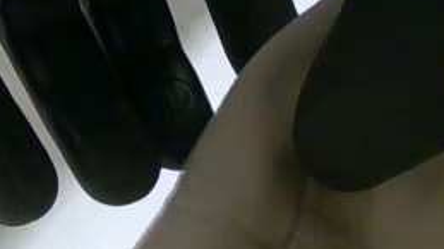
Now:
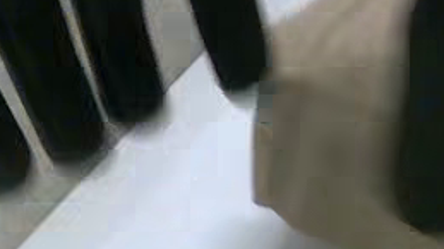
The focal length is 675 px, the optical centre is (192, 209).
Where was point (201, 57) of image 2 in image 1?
hidden
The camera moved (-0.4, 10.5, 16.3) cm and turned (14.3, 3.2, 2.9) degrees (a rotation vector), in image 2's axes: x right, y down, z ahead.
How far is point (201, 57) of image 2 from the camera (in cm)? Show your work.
Match in image 1: hidden, so can't triangulate
Depth by eye ≈ 55.0 cm
